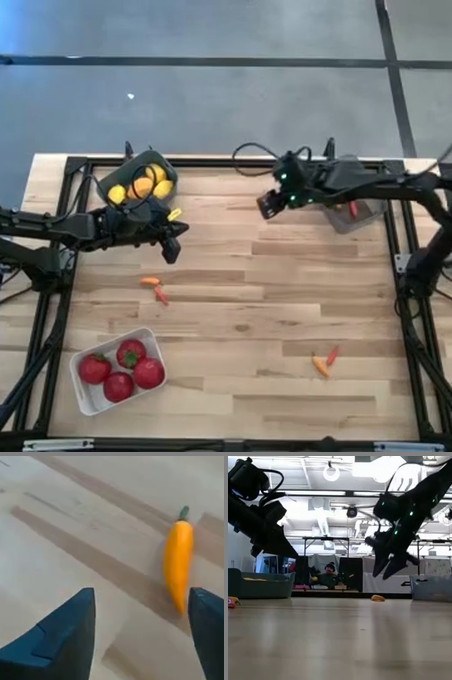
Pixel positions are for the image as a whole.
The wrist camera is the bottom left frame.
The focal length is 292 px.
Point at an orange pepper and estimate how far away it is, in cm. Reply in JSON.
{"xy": [177, 559], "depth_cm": 16.9}
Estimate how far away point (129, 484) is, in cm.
19.7
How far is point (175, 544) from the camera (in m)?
0.172
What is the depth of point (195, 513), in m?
0.185
